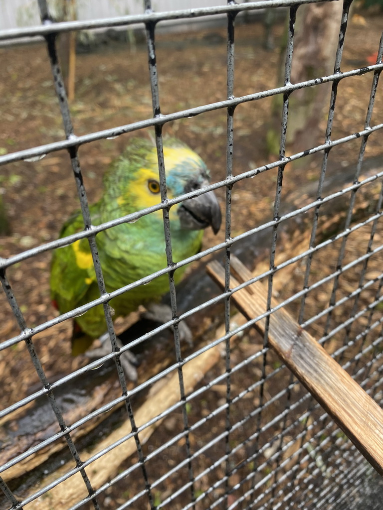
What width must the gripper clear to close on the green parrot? 4.2 in
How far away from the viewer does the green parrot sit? 17.8 in
